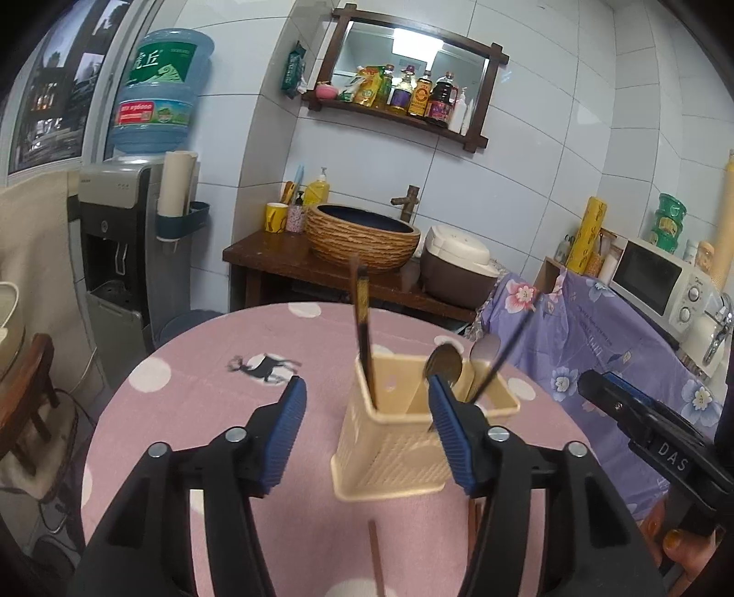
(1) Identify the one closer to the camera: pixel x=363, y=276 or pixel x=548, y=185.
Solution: pixel x=363, y=276
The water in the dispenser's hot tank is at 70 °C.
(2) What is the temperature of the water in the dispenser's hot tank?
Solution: The water in the hot tank is at 70 °C.
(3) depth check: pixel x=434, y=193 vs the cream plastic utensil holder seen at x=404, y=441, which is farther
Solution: pixel x=434, y=193
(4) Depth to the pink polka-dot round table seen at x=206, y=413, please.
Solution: ~288mm
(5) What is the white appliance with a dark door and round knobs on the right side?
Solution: It is a microwave oven.
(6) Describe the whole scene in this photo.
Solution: A gripper with two blue-padded fingers is held over a round pink table with white dots, where a cream plastic holder contains spoons and other utensils. Behind it are a basin with a woven-looking outside, a water dispenser and a mirror with bottles on its shelf. The walls are covered in white tiles.
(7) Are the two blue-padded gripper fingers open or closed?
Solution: Open
